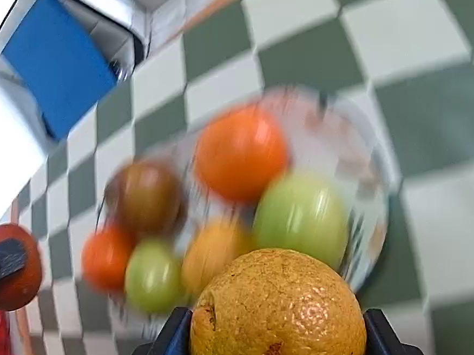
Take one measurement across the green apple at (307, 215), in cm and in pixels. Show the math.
True size ~ 4.8 cm
Opposite edges: (259, 202), (347, 227)
Size in pixels = sqrt((347 - 259)**2 + (227 - 202)**2) = 91 px
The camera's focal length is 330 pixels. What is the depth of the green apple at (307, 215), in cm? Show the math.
Distance = focal length * true size / size in pixels = 330 * 4.8 / 91 = 17.4 cm
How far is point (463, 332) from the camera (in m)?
0.172
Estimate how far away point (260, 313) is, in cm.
8.3
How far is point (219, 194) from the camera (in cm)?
20.3
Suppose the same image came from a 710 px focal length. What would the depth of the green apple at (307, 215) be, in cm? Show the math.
Distance = focal length * true size / size in pixels = 710 * 4.8 / 91 = 37.5 cm
